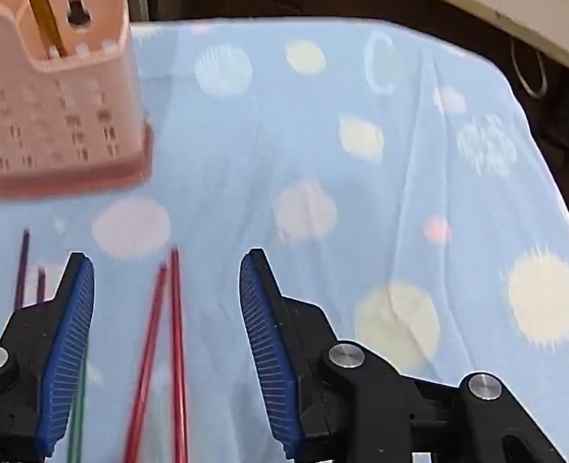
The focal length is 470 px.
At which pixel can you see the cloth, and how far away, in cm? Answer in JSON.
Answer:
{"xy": [394, 187], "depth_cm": 32.2}

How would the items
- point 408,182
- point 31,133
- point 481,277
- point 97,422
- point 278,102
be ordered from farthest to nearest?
point 278,102, point 408,182, point 481,277, point 31,133, point 97,422

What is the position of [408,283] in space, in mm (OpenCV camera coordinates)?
(75, 33, 280)

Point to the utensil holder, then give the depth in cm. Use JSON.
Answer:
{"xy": [3, 95], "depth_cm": 22.8}

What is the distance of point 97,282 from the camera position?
26.6 centimetres

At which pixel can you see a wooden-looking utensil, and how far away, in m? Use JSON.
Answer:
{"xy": [41, 26], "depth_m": 0.248}

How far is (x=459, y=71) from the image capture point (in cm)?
39.2

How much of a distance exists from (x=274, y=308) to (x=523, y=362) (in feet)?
0.75

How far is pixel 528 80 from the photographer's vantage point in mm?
553

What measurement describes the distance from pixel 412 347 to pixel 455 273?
58mm

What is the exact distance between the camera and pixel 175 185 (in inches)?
12.27

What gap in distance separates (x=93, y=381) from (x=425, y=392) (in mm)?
205

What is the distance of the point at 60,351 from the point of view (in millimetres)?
78

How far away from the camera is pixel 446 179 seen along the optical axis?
32.5 centimetres

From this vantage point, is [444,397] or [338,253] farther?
[338,253]

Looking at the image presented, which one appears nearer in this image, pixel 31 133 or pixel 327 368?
pixel 327 368

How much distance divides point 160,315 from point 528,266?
0.773 ft

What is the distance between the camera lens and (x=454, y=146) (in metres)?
0.34

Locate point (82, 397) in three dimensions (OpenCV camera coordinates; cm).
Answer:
(-10.1, 9.2, 22.8)

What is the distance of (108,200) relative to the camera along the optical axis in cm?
30.0
